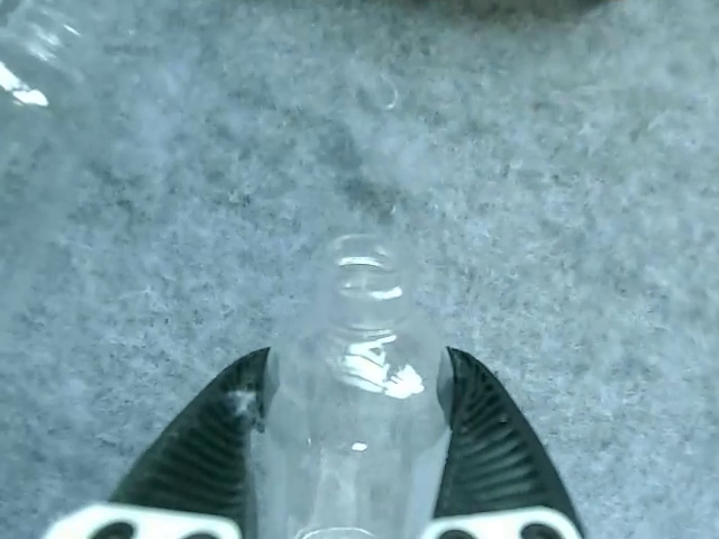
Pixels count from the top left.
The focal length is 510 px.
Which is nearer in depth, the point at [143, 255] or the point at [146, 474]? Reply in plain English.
Going with the point at [146, 474].
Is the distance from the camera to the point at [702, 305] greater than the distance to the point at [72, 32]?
Yes
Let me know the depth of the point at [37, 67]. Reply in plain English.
It's about 5.9 inches away.
